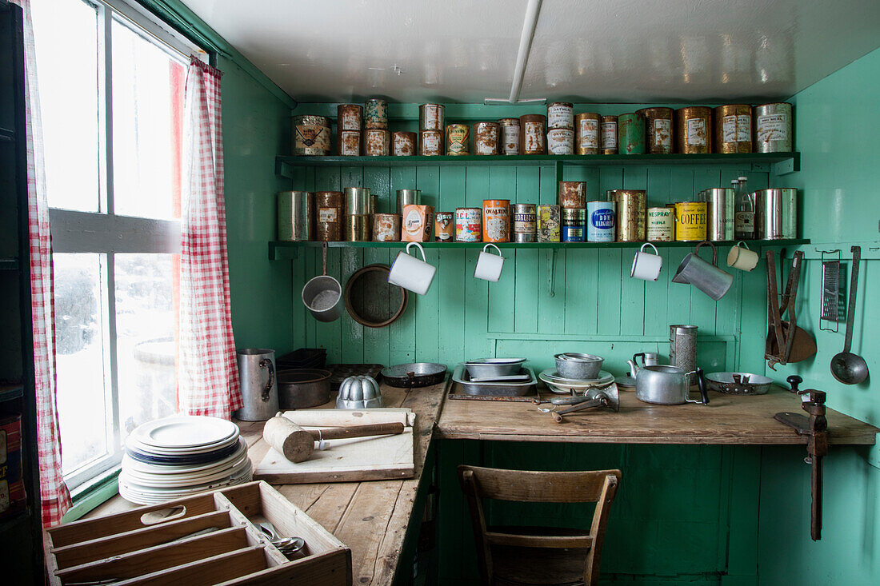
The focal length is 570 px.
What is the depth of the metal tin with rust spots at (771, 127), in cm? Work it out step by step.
Endpoints: (774, 102), (774, 152)
True span ≈ 21.3 cm
Span in pixels = 152 − 102 = 50 px
Distance from the camera = focal length × true span / span in pixels = 570 × 21.3 / 50 = 242.8 cm
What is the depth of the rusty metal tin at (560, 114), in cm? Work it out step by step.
Endpoints: (546, 115), (573, 115)
True span ≈ 11.4 cm
Span in pixels = 573 − 546 = 27 px
Distance from the camera = focal length × true span / span in pixels = 570 × 11.4 / 27 = 240.7 cm
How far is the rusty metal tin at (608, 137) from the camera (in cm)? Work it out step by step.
Endpoints: (609, 115), (609, 154)
True span ≈ 16.8 cm
Span in pixels = 154 − 115 = 39 px
Distance from the camera = focal length × true span / span in pixels = 570 × 16.8 / 39 = 245.5 cm
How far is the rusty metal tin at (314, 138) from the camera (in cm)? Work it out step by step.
Endpoints: (311, 115), (311, 156)
True span ≈ 17.9 cm
Span in pixels = 156 − 115 = 41 px
Distance from the camera = focal length × true span / span in pixels = 570 × 17.9 / 41 = 248.9 cm
